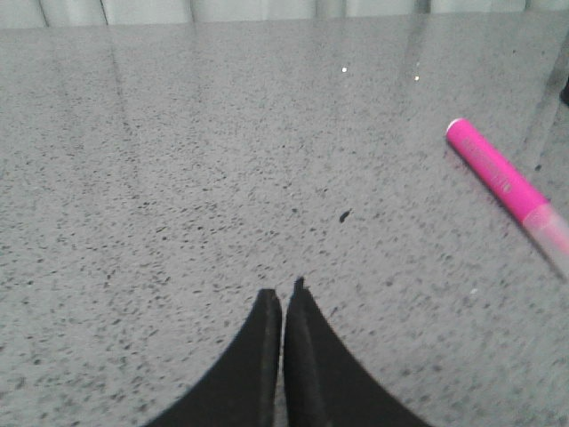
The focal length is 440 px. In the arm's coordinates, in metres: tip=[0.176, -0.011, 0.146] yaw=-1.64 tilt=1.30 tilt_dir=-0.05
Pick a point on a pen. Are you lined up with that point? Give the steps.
Pen: pixel (526, 204)
Spot straight below the gripper: (288, 406)
Error right in the image ~ 0.116 m
Error up in the image ~ 0.094 m
Image right, in the arm's axes = (cos(yaw), sin(yaw)) = (cos(-1.64), sin(-1.64)) = (-0.069, -0.998)
Image up, in the arm's axes = (-sin(yaw), cos(yaw)) = (0.998, -0.069)
Move = error right * image right + error up * image up = 0.116 * (-0.069, -0.998) + 0.094 * (0.998, -0.069) = (0.086, -0.122) m
New position = tip + move = (0.176, -0.011) + (0.086, -0.122) = (0.262, -0.133) m
Length of the move = sqrt(0.086**2 + (-0.122)**2) = 0.149 m
Lined up (within 0.02 m)? 0.149 >= 0.02, so no
